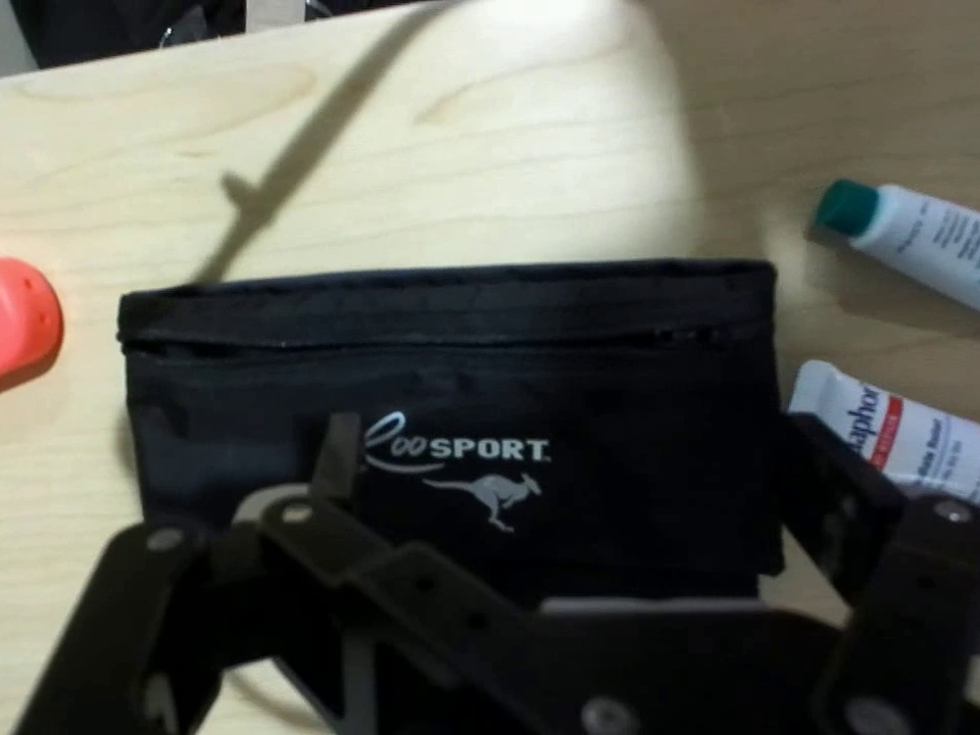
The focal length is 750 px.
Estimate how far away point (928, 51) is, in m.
0.17
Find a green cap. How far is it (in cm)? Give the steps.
Pixel: (846, 210)
Edge pixels: (839, 232), (855, 182)
Span in pixels = √((855 - 839)² + (232 - 182)²) = 52 px
Real span ≈ 1.2 cm
Distance from the camera = focal length × real span / span in pixels = 750 × 1.2 / 52 = 17.3 cm
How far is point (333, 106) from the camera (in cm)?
20.0
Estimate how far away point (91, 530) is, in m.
0.25
